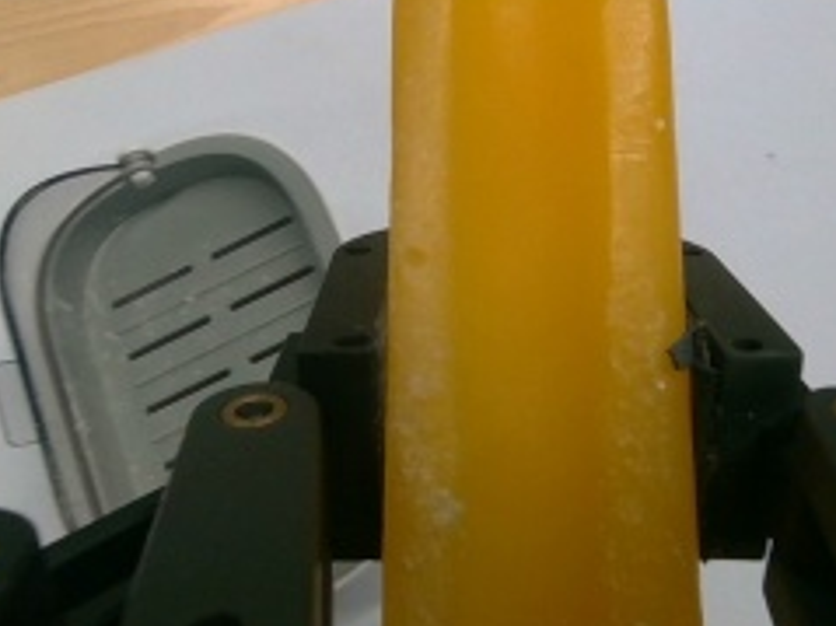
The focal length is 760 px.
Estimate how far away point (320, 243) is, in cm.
20.3
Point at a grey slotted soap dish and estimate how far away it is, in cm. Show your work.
Position in the image: (173, 288)
Edge pixels: (39, 414), (287, 157)
Span in pixels = sqrt((287 - 39)**2 + (414 - 157)**2) = 357 px
True span ~ 9.1 cm
Depth = focal length * true span / span in pixels = 760 * 9.1 / 357 = 19.4 cm
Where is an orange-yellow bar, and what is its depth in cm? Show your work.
Position in the image: (536, 561)
Edge pixels: (390, 319), (683, 319)
Span in pixels = 683 - 390 = 293 px
True span ~ 3.2 cm
Depth = focal length * true span / span in pixels = 760 * 3.2 / 293 = 8.3 cm
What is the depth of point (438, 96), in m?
0.088
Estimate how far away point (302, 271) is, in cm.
20.6
